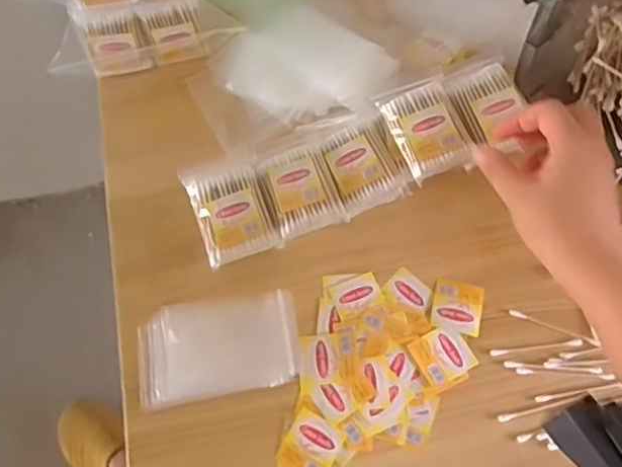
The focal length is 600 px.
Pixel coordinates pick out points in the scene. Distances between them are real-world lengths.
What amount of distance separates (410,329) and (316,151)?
16.9 centimetres

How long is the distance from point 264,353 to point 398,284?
12.4 cm

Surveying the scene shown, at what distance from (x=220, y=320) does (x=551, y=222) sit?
25.6 centimetres

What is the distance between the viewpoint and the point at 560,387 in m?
0.449

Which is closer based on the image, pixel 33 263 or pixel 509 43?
pixel 509 43

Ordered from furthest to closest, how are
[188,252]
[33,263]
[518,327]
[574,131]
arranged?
[33,263] → [188,252] → [518,327] → [574,131]

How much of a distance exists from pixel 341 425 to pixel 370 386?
36 mm

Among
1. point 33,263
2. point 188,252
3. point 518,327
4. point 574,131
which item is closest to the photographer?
point 574,131

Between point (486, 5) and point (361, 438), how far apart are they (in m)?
0.415

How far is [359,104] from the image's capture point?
1.765 ft

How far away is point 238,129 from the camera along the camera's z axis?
56.4 cm

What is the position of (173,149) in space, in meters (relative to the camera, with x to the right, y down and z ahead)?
(-0.129, -0.079, 0.560)

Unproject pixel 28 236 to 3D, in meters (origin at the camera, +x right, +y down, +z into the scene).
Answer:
(-0.530, 0.006, 1.128)

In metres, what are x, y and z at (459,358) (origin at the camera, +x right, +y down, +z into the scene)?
(0.116, 0.097, 0.464)

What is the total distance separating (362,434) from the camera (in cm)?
44.7

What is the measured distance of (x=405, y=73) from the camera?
558 mm

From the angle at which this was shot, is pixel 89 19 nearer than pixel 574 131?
No

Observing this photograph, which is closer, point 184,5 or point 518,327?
point 518,327

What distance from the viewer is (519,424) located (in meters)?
0.443

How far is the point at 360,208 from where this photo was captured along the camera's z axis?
495mm

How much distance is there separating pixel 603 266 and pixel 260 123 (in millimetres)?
328

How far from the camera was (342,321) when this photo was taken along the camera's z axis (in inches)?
19.02

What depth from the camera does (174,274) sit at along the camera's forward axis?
513mm
